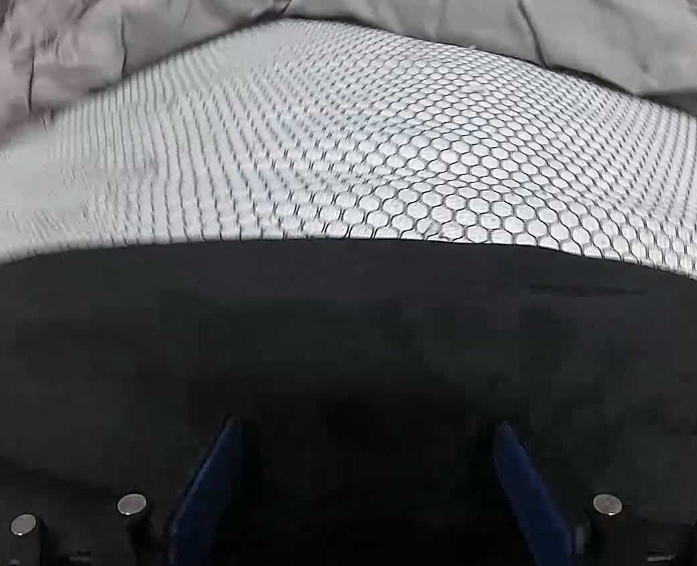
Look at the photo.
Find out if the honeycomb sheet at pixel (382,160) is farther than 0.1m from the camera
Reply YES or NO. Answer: YES
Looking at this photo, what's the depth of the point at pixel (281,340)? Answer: 0.13m
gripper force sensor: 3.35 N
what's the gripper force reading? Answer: 3.35 N
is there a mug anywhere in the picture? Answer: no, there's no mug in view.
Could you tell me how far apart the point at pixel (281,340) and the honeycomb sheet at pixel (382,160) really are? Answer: 0.12m
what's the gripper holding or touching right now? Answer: it's hard to tell, since the space between the gripper parts just looks black and nothing distinct shows there.
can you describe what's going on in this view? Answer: a big smooth black area fills the lower part of the view, with dark blue gripper parts and round metal fasteners along the bottom. above it there's a dark honeycomb-patterned mesh over something pale. wrinkled greyish fabric runs across the top.
